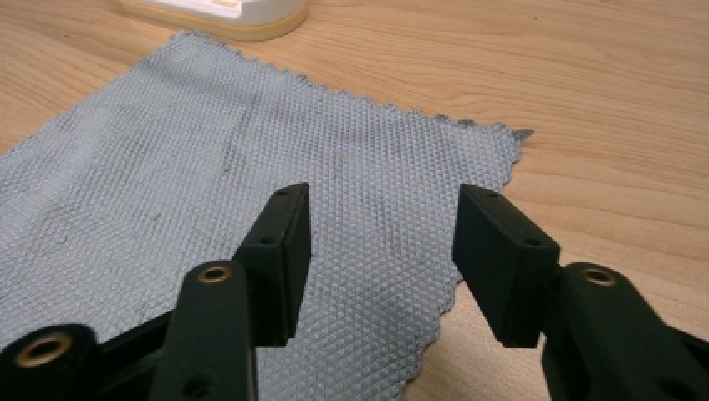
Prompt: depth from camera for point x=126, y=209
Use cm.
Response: 16.9cm

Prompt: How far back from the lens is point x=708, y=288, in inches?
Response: 5.3in

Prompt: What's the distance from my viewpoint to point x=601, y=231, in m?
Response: 0.150m

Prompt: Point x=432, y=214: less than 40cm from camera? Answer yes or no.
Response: Yes

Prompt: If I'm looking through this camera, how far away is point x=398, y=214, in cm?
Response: 15.7cm

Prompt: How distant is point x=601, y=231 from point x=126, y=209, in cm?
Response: 21.0cm

